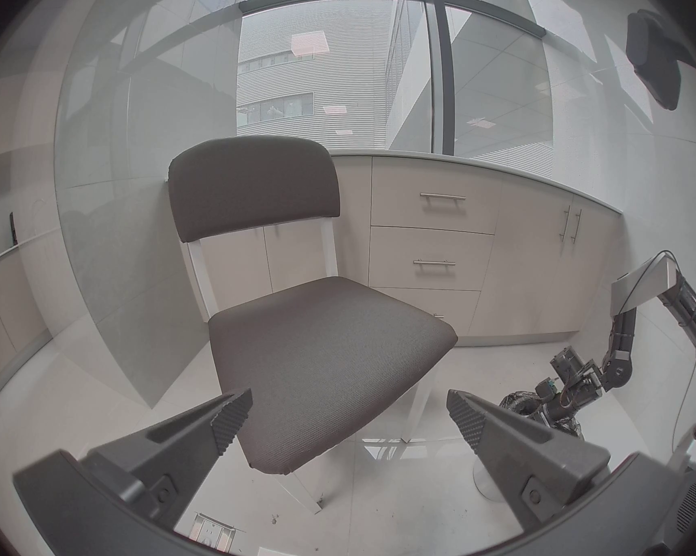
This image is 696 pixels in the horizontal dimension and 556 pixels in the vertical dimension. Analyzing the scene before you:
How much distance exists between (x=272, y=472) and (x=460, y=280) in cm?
79.4

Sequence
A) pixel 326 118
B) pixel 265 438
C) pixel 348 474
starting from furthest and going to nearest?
pixel 326 118 → pixel 348 474 → pixel 265 438

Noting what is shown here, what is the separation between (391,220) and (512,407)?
0.639 m

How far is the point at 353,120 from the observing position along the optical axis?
3.314 feet

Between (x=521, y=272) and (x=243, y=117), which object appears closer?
(x=521, y=272)

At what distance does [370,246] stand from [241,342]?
1.711 feet

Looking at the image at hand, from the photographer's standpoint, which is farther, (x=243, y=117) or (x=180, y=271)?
(x=243, y=117)

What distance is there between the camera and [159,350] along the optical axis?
621 mm

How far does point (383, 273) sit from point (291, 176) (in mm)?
453

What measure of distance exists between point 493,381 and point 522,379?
155 millimetres

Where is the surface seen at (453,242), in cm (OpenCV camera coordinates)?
(36.6, -12.6, 68.7)

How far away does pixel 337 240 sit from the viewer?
0.718 metres

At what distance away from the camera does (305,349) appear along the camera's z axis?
0.981ft

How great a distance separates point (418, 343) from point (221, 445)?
0.974 feet

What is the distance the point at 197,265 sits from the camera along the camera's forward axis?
15.19 inches

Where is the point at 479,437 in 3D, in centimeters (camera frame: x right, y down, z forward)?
(5.2, 6.2, 6.1)

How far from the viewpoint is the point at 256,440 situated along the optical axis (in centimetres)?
16.6

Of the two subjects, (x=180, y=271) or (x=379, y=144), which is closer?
(x=180, y=271)

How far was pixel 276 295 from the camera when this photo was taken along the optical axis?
0.478 metres

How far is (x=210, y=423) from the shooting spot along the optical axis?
5.7 cm

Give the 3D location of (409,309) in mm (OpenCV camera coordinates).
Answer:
(121, 62, 404)

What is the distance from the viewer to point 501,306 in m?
0.769

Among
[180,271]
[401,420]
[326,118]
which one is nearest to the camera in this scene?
[401,420]
